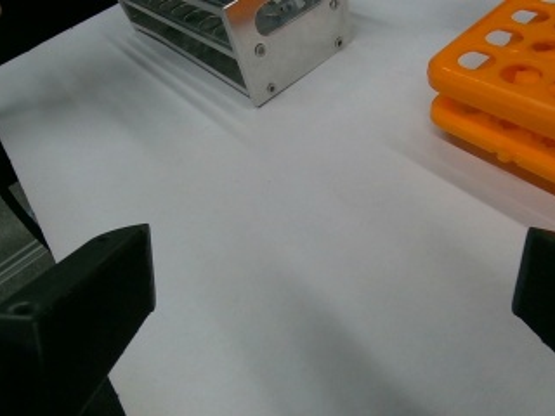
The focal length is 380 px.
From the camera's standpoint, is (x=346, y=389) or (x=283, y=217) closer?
(x=346, y=389)

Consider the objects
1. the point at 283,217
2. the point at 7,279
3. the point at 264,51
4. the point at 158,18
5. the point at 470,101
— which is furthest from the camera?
the point at 7,279

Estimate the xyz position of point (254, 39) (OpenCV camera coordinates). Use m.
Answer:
(-0.015, -0.112, 0.250)

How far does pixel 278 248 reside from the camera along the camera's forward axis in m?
0.203

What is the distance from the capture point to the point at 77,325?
0.217ft

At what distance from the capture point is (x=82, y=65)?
0.408m

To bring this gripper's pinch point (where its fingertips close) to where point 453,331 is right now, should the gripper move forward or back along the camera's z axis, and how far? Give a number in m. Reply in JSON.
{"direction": "forward", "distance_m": 0.042}

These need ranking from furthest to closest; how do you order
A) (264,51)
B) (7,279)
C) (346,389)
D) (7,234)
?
1. (7,234)
2. (7,279)
3. (264,51)
4. (346,389)

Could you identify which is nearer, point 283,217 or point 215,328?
point 215,328

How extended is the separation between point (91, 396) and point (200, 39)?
0.888ft

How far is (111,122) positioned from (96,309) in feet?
0.952

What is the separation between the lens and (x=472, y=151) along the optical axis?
20.7cm

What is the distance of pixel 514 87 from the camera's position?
0.530 feet

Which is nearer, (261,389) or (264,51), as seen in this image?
(261,389)

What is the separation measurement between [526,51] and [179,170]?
0.213 meters

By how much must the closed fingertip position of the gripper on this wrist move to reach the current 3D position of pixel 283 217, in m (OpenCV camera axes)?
(-0.010, -0.003, 0.103)

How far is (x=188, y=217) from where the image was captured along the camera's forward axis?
235 millimetres

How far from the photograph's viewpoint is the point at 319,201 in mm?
215

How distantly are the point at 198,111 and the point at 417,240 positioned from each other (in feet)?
0.650

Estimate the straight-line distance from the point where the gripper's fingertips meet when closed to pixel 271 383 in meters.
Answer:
0.086

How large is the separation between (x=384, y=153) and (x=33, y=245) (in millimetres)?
1370

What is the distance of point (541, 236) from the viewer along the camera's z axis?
0.081 meters

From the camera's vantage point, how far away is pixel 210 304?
0.194 meters

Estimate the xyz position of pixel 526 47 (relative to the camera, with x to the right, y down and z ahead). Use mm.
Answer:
(120, -77, 175)

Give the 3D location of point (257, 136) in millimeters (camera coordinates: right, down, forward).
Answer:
(-14, -50, 264)

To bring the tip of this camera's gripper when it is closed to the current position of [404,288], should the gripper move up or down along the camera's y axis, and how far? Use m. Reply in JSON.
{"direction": "down", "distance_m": 0.029}

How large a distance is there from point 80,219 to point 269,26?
0.184 metres
